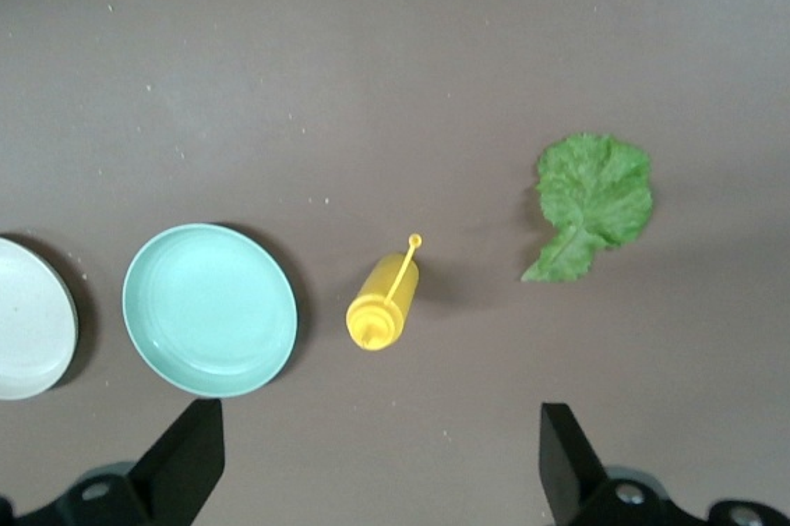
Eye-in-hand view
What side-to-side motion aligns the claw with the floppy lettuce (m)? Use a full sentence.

In the left-right direction, the floppy lettuce is displaced from the claw by 0.186 metres right.

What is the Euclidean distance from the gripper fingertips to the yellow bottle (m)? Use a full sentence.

From the fingertips, the distance to the yellow bottle comes to 0.274 metres.

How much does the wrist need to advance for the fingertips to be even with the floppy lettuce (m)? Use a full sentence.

Along the tool axis, the floppy lettuce sits beyond the tool tip by 0.382 metres.

